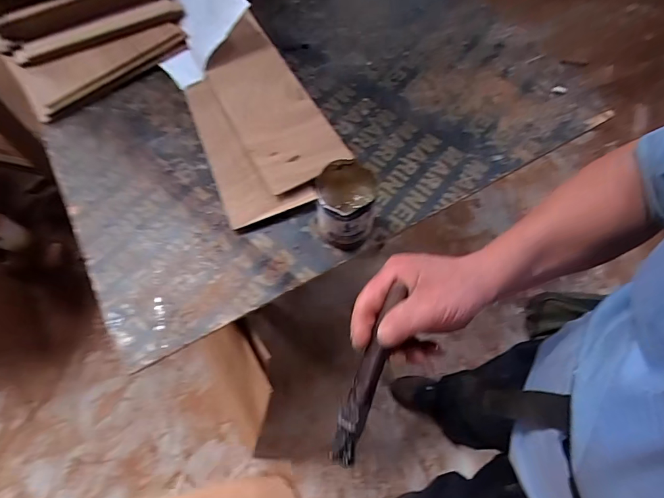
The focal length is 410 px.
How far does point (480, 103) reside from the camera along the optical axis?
0.750m

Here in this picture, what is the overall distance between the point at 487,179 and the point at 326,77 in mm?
354

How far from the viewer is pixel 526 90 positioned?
0.758 metres

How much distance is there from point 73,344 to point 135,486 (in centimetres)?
48.7

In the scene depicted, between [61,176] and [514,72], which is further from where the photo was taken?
[514,72]

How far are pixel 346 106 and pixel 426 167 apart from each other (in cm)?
18.9

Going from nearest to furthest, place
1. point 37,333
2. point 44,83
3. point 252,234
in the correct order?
point 252,234, point 44,83, point 37,333

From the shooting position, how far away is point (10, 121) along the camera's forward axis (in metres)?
1.149

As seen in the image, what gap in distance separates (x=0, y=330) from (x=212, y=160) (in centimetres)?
112.9

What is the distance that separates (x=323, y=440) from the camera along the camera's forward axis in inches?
46.62

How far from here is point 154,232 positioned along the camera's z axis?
0.638m

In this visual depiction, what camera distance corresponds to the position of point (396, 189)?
674 millimetres

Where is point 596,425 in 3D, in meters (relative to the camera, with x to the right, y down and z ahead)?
(0.191, 0.127, 0.294)

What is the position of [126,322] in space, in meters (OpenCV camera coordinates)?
(-0.289, 0.104, 0.575)

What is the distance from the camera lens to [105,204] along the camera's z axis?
0.656m

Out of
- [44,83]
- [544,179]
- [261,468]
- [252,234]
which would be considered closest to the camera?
[252,234]

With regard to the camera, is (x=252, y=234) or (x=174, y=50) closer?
(x=252, y=234)

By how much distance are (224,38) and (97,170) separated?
0.322 meters

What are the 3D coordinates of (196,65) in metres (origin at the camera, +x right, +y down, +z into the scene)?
(-0.250, -0.338, 0.751)

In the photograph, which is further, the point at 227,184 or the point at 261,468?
the point at 261,468

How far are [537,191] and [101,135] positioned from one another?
4.831 feet

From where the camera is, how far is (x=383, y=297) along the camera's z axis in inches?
12.61

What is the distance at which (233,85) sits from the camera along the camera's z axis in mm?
712
